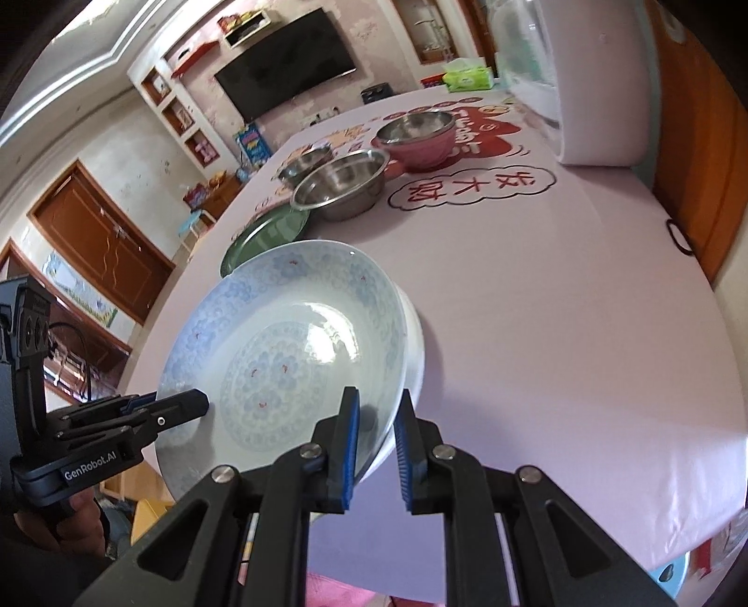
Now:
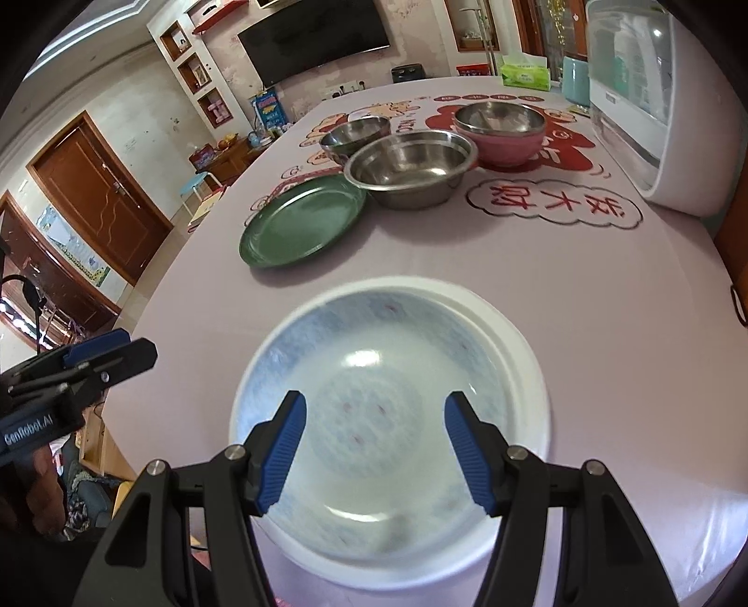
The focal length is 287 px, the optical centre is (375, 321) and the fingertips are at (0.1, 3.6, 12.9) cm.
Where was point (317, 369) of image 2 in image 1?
[231, 342]
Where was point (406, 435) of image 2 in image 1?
[310, 393]
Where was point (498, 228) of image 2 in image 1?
[408, 220]
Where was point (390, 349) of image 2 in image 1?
[294, 304]
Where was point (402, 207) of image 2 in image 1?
[338, 218]
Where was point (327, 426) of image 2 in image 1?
[236, 396]
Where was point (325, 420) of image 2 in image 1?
[235, 391]
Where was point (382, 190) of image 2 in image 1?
[317, 207]
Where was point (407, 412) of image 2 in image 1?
[310, 366]
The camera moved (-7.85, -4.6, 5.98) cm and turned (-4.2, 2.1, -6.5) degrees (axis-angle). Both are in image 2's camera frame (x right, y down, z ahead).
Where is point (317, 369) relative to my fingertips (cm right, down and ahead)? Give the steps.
Match in image 1: (231, 342)
Lens distortion: too large to triangulate
Estimated depth: about 21.8 cm
Right of the camera = (x - centre x) * depth / focal length = (317 - 375) * 21.8 / 287 = -4.4 cm
Down from the camera = (y - centre y) * depth / focal length = (369 - 321) * 21.8 / 287 = 3.6 cm
From the fingertips = (right, down, depth) - fingertips = (-4.4, 3.6, 21.8) - (0.1, 3.6, 12.9) = (-4.5, 0.0, 8.9) cm
Between the fingers? no
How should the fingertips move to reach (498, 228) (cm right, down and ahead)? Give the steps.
Match in image 1: (408, 220)
Lens distortion: too large to triangulate
Estimated depth: about 25.2 cm
Right of the camera: about 12.0 cm
Down from the camera: about -9.2 cm
From the fingertips = (right, down, depth) - fingertips = (12.0, -9.2, 25.2) - (0.1, 3.6, 12.9) = (11.9, -12.8, 12.3) cm
Between the fingers? no
